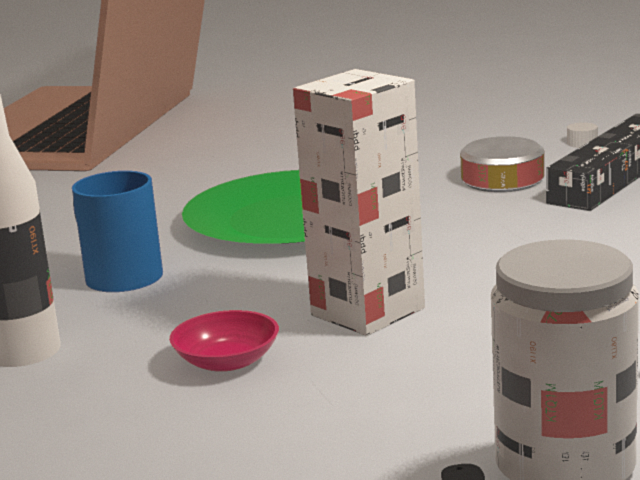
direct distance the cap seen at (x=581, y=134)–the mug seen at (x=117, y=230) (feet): 2
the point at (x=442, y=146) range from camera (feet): 5
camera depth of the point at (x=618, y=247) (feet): 4
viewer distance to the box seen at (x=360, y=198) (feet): 3
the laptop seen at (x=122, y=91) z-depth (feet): 5
